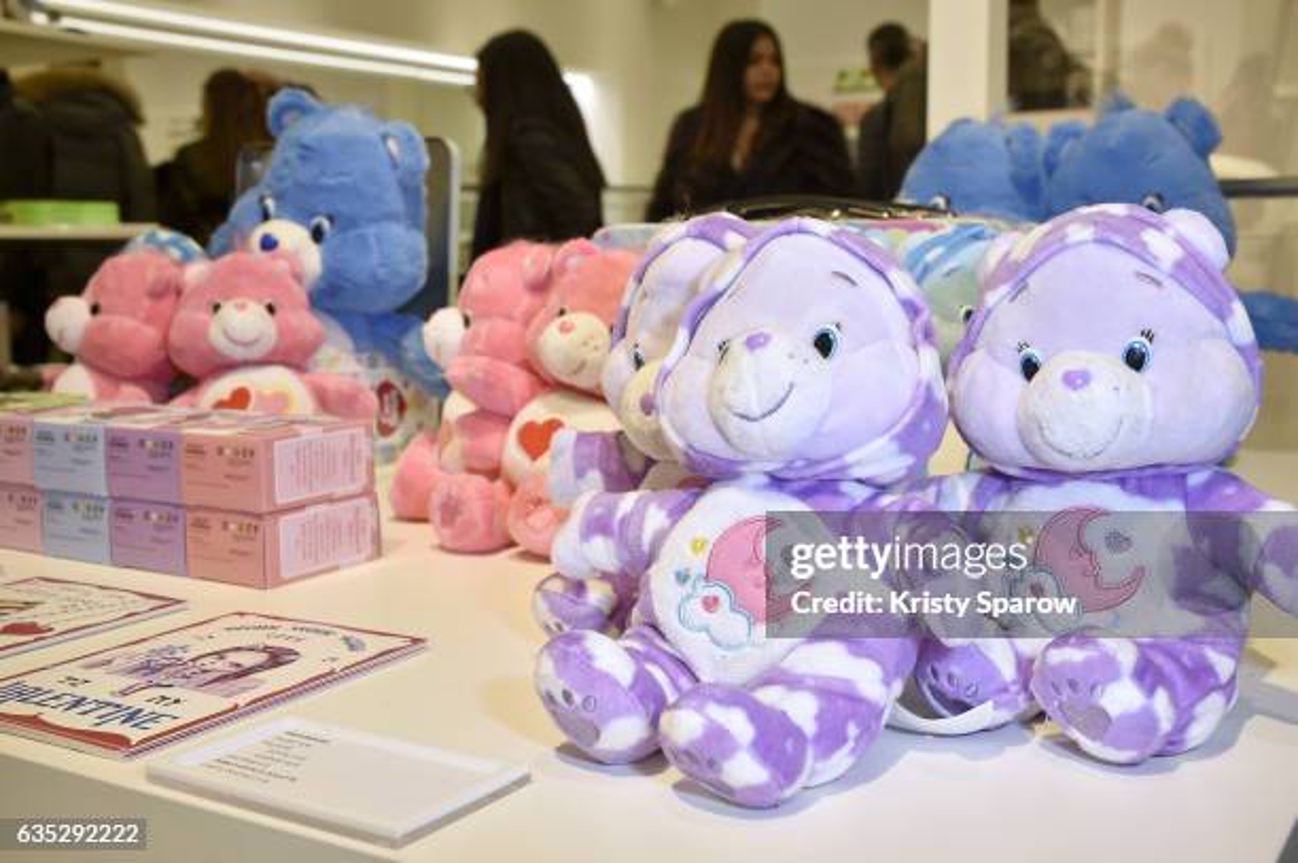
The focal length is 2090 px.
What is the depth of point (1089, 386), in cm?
113.4
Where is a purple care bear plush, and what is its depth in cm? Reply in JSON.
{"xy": [762, 444], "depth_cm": 114.4}
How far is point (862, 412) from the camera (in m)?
1.153
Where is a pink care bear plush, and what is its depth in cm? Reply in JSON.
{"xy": [567, 376], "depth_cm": 151.7}
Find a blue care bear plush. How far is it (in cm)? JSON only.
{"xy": [346, 238], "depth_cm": 180.1}
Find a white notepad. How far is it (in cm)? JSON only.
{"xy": [340, 781], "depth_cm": 112.4}
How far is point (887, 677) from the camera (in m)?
1.144
